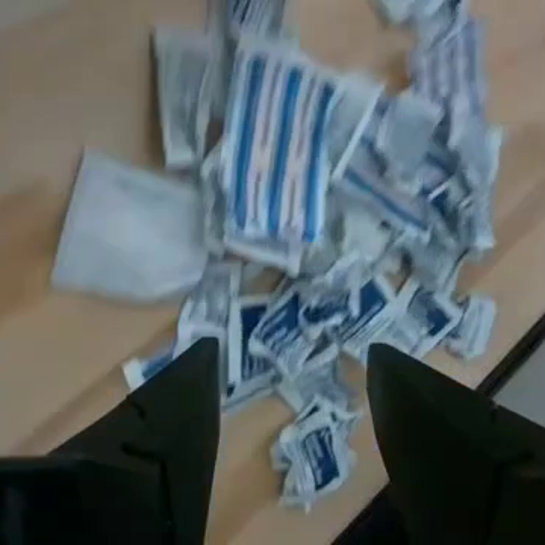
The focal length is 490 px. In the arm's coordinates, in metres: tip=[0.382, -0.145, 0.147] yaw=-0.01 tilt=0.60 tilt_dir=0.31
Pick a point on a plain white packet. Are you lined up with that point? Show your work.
Plain white packet: pixel (132, 252)
Going straight down, the gripper lands at: (120, 279)
Offset right in the picture ≈ 0.006 m
Offset up in the picture ≈ 0.012 m
Picture right, in the arm's axes = (cos(yaw), sin(yaw)) = (cos(-0.01), sin(-0.01)) = (1.000, -0.010)
Picture up, in the arm's axes = (-sin(yaw), cos(yaw)) = (0.010, 1.000)
Move = offset right × picture right + offset up × picture up = 0.006 × (1.000, -0.010) + 0.012 × (0.010, 1.000) = (0.006, 0.012) m
Target = tip + move = (0.382, -0.145) + (0.006, 0.012) = (0.388, -0.133) m
Length of the move = √(0.006² + 0.012²) = 0.013 m
Lined up (within 0.02 m)? 0.013 < 0.02, so yes
